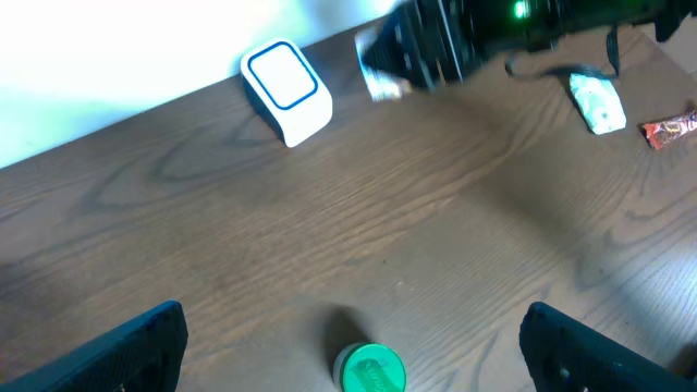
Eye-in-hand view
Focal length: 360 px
TCP to the green-lidded jar, side/vertical/depth components? A rough figure will do.
Right 2 centimeters, down 24 centimeters and forward 17 centimeters.
